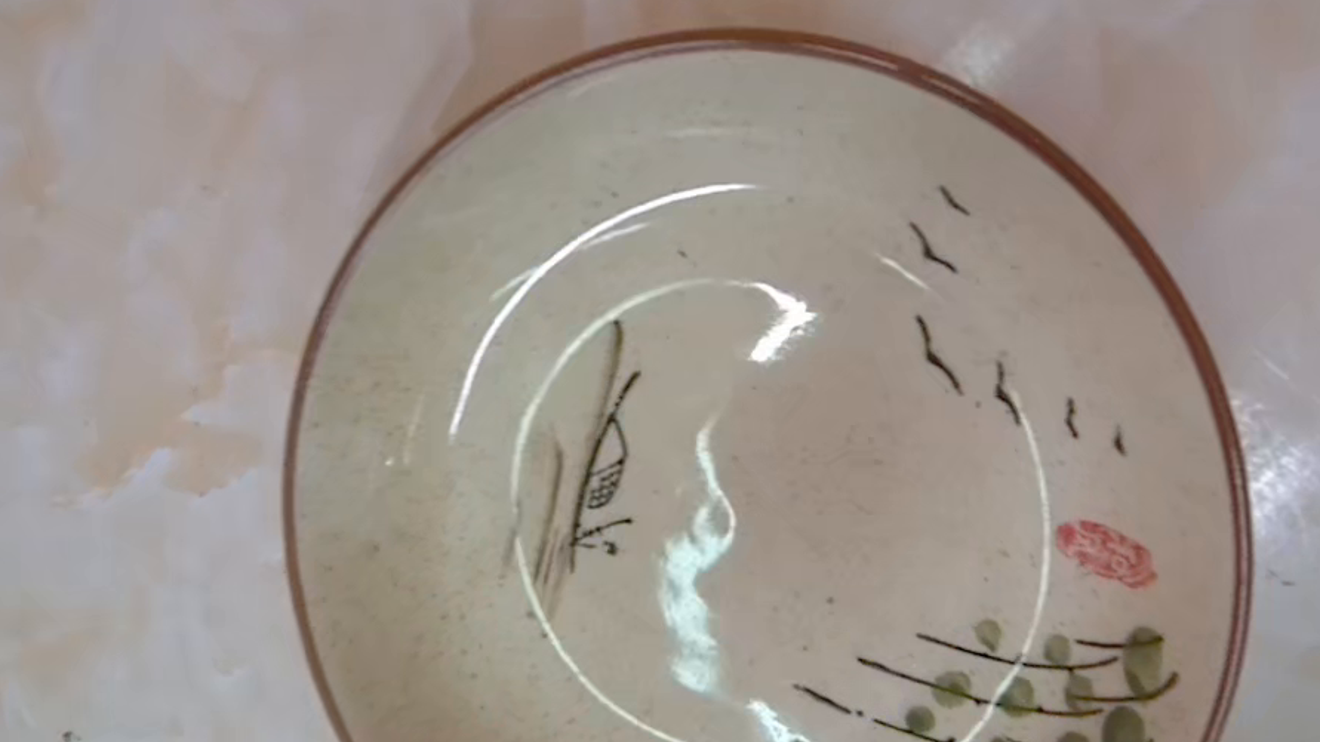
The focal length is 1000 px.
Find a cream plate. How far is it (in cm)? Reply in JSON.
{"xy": [768, 488], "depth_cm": 21.0}
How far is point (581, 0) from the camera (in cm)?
19.9
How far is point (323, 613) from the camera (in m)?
0.203
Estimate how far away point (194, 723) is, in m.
0.255
